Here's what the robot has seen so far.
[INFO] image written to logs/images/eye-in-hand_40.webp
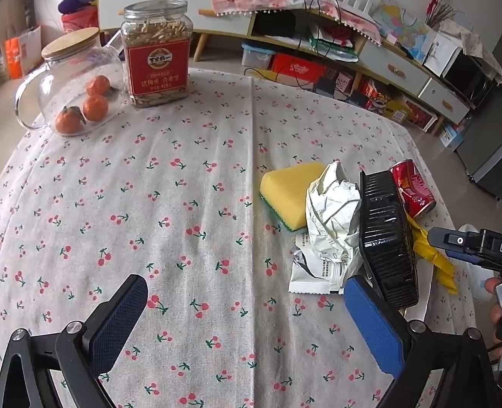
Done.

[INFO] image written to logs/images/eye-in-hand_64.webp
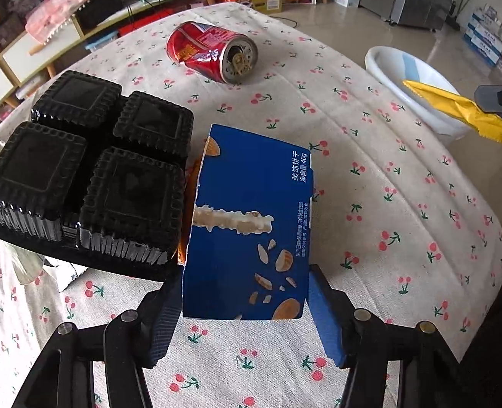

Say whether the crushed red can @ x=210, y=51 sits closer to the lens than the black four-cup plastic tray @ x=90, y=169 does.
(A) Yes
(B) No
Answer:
(B) No
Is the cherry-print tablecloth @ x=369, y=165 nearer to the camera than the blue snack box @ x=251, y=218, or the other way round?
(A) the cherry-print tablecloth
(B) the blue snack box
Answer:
(B) the blue snack box
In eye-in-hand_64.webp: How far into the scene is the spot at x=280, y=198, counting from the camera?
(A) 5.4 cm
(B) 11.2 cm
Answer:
(B) 11.2 cm
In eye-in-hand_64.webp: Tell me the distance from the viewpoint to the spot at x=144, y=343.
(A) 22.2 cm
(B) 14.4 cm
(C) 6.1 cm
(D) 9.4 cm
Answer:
(C) 6.1 cm
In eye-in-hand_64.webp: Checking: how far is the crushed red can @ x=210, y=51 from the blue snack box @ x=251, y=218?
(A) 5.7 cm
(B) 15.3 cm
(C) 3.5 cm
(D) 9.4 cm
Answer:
(B) 15.3 cm
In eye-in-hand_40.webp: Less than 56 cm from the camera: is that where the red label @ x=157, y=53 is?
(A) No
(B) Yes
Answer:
(B) Yes
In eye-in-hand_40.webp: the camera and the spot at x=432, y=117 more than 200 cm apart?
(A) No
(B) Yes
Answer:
(A) No
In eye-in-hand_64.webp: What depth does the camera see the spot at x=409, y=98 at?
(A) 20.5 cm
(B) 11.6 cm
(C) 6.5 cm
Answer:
(A) 20.5 cm
